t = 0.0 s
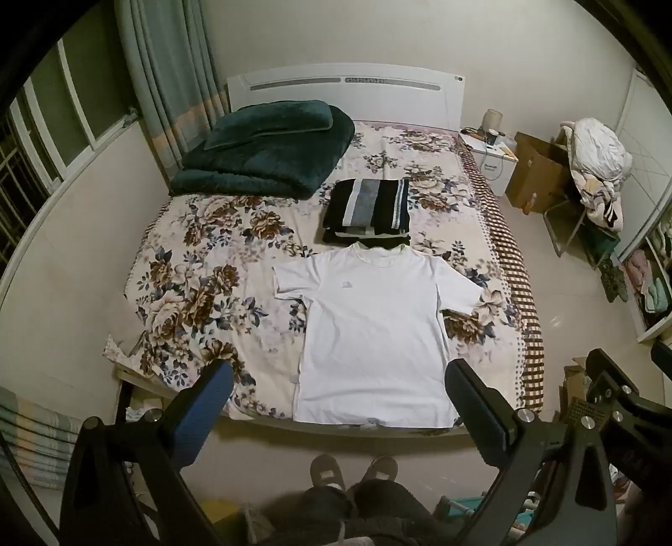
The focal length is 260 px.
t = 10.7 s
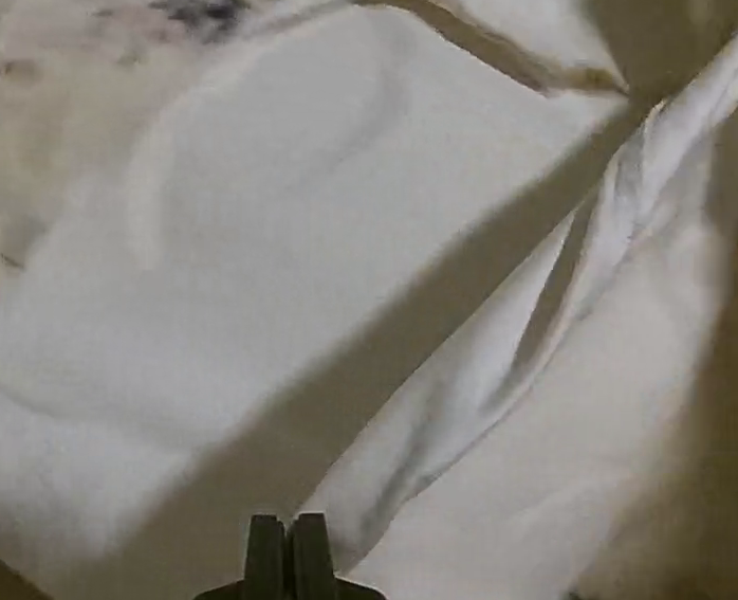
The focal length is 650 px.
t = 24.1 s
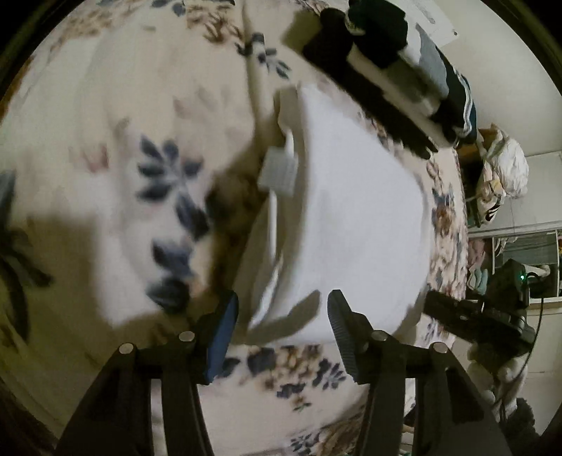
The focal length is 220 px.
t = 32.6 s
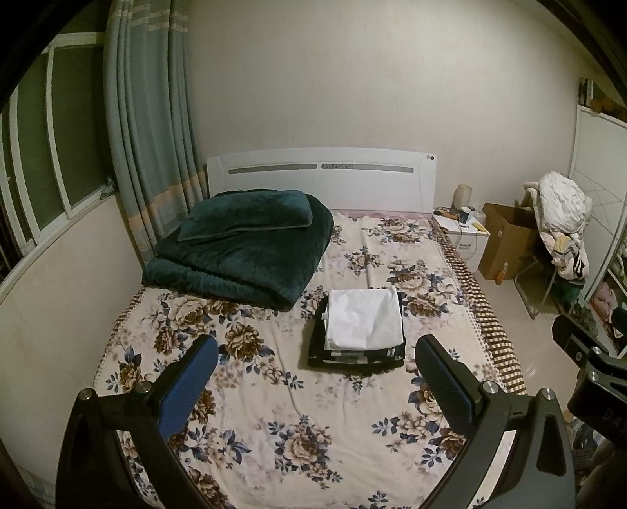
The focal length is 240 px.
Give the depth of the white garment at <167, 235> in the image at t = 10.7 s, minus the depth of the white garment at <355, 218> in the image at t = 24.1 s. 5 inches
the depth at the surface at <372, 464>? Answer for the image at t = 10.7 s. 6 inches
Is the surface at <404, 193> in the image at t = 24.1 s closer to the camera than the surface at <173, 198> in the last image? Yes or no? Yes
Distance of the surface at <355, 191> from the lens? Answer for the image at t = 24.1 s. 6 inches
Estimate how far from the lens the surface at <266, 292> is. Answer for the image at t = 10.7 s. 11 inches
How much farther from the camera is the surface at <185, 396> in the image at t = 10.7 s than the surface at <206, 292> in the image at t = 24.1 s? 5 inches
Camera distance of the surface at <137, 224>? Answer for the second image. 11 inches
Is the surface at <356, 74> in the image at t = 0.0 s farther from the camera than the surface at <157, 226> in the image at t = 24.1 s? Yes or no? Yes
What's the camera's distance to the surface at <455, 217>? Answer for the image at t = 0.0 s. 29 inches
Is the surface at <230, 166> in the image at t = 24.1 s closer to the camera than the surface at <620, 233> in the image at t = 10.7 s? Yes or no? Yes
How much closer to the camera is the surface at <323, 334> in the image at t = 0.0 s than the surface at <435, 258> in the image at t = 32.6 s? 19 inches
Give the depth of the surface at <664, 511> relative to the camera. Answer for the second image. 11 inches
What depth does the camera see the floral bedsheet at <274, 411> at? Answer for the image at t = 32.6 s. 24 inches
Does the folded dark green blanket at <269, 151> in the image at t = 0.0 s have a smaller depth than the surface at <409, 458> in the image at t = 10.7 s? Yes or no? No
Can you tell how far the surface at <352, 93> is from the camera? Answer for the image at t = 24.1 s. 10 inches
